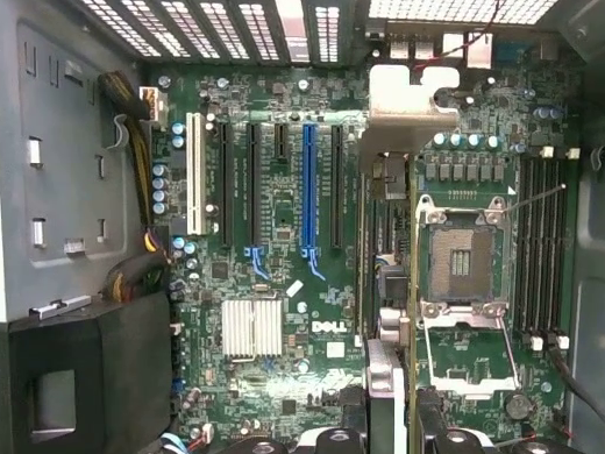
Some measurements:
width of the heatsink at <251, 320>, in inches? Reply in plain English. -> In reality, the heatsink at <251, 320> is 1.7 in wide.
